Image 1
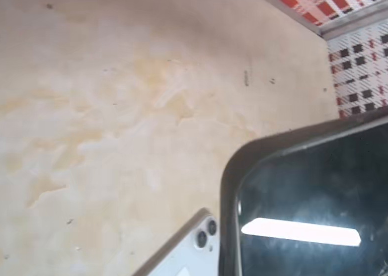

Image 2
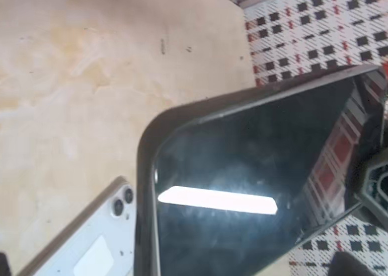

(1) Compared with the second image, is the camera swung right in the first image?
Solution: No
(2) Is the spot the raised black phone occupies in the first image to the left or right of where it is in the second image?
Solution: Right
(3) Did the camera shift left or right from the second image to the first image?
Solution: Left
